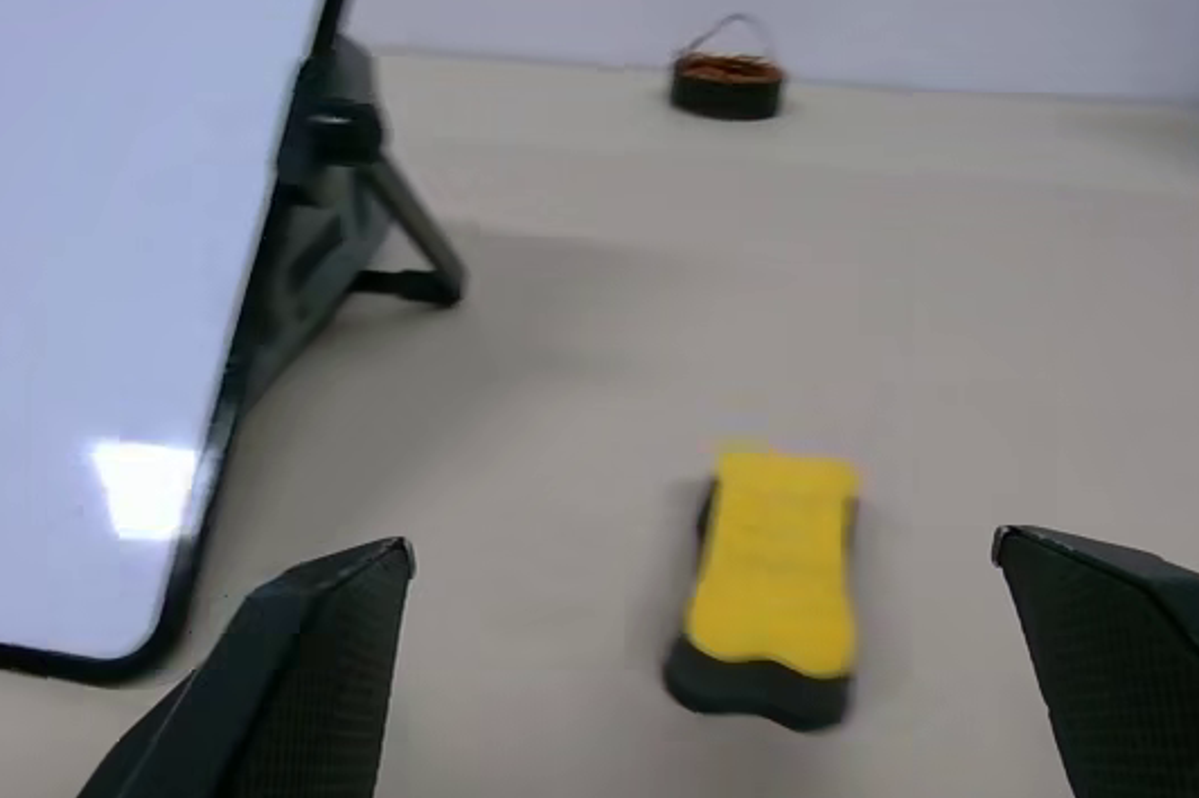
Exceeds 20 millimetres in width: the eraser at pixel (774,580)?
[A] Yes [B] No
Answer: [A] Yes
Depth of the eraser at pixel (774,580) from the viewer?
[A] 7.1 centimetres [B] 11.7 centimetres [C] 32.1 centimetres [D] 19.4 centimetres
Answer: [D] 19.4 centimetres
